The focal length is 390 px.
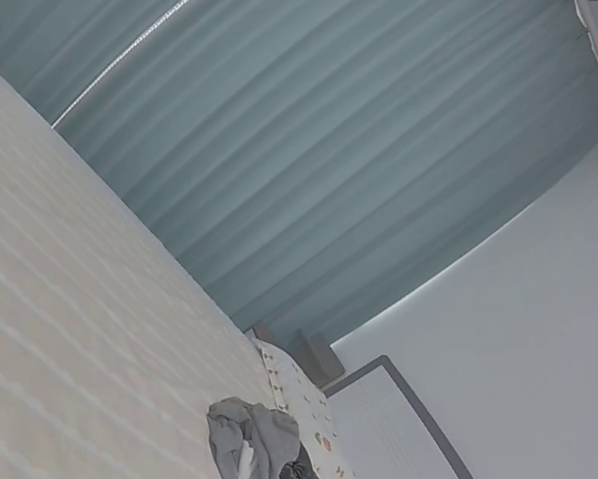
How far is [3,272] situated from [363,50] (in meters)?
1.686

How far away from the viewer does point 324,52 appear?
167.8 centimetres

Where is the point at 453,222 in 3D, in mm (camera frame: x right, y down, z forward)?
(791, -110, 2123)

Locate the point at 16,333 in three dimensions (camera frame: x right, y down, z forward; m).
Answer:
(-0.318, 0.096, 0.360)

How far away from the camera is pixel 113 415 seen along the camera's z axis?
0.429 metres

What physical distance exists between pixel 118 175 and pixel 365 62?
1.141m

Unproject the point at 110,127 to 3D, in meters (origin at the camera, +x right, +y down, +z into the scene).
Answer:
(-0.716, -0.491, 1.486)

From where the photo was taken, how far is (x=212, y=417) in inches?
27.73

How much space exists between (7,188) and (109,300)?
11.11 inches

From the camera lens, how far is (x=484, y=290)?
1914 millimetres

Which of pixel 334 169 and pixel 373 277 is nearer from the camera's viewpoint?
pixel 334 169

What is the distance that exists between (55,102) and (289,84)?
3.085ft

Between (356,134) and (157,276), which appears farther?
(356,134)

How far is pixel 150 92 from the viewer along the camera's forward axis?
4.925 ft

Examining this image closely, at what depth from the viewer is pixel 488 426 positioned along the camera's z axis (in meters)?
1.337

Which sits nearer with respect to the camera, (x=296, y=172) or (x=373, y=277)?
(x=296, y=172)

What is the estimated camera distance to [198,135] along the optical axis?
161.3cm

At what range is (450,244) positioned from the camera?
215.8 cm

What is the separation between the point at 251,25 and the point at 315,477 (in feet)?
5.191

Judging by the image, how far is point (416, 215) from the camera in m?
2.041

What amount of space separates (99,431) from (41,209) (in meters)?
0.475

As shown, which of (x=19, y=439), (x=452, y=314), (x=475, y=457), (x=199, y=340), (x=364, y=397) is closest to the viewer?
(x=19, y=439)

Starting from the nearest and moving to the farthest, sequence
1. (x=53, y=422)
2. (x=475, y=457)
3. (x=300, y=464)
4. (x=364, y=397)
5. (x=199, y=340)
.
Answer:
1. (x=53, y=422)
2. (x=300, y=464)
3. (x=199, y=340)
4. (x=475, y=457)
5. (x=364, y=397)
